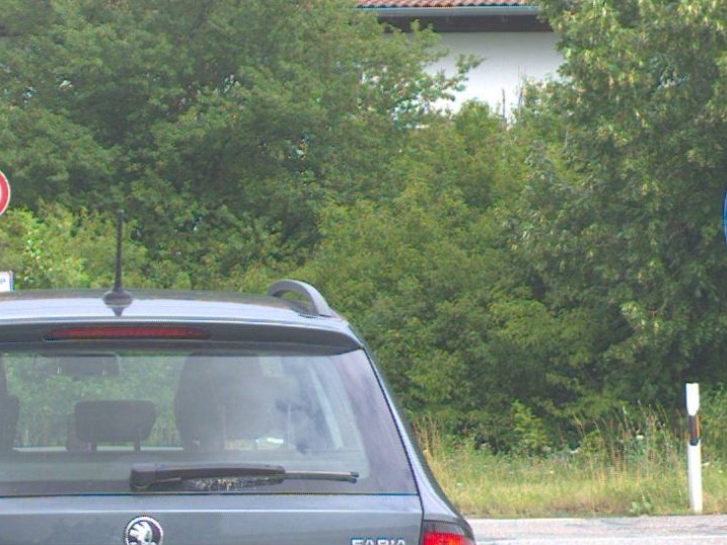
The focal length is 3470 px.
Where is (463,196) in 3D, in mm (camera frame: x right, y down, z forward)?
(1205, -905, 41614)

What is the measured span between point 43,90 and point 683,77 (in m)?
8.89

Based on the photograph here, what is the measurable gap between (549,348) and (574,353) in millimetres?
352

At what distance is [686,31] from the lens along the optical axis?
34.8 m

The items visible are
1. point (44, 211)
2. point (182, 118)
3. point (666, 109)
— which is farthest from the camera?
point (182, 118)

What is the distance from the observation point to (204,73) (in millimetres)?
41755

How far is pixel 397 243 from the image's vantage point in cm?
4116

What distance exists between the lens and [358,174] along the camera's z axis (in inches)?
1656

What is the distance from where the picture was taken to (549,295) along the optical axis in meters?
38.4

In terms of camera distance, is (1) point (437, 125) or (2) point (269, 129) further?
(1) point (437, 125)

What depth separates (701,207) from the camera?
3538 cm

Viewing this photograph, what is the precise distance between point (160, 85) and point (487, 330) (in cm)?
599

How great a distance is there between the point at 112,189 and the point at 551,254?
6.07 m

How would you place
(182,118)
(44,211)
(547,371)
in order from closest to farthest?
(547,371) < (44,211) < (182,118)

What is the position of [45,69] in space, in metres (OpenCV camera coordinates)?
(-3.92, -2.50, 42.97)

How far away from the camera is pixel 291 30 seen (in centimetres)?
4175

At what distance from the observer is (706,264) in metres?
37.9

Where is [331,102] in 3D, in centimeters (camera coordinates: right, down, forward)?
(-38, -200, 4106)

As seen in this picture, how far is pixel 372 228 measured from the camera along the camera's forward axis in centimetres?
3960

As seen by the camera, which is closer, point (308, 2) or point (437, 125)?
point (308, 2)

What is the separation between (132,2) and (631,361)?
8.65 meters

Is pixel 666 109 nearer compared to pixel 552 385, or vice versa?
pixel 666 109

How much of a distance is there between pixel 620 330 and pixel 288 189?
5915 mm
